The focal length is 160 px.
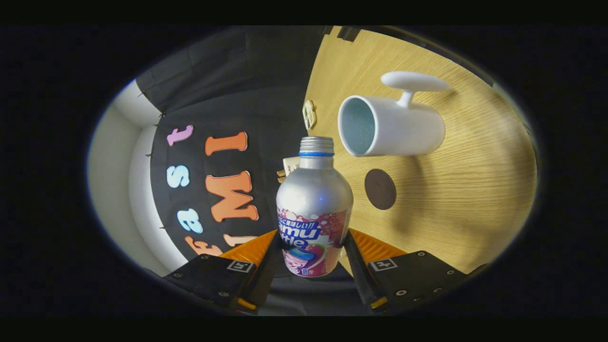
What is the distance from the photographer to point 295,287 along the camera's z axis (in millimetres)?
749

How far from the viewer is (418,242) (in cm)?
15.1

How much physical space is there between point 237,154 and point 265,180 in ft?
0.728

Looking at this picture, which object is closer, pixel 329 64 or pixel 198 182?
pixel 329 64

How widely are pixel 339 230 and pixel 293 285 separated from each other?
0.984m

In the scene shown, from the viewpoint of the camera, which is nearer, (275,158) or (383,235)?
(383,235)

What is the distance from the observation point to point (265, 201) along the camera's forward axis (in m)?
0.794

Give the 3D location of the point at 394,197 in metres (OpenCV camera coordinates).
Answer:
(0.130, 0.034, 0.205)

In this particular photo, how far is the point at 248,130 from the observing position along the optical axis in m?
0.738

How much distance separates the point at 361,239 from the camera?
10.9 cm

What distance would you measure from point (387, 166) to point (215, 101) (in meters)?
0.930

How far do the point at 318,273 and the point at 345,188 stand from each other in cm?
9.5

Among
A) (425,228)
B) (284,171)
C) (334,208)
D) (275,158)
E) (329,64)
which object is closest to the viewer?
(334,208)

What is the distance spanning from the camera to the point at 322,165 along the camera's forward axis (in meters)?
0.110

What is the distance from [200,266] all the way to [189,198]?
918 mm

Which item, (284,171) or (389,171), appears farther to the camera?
(284,171)

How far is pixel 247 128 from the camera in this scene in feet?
2.415

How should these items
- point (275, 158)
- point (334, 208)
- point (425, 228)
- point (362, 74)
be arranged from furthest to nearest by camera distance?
point (275, 158), point (362, 74), point (425, 228), point (334, 208)

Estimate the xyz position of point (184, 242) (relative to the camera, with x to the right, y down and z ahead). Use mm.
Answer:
(-847, 518, 719)

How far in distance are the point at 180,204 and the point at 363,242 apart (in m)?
1.028

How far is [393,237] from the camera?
214 mm

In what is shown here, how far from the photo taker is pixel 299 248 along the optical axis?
10.8 centimetres

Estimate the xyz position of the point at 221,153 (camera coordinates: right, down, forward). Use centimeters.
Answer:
(-45.9, -14.7, 73.2)
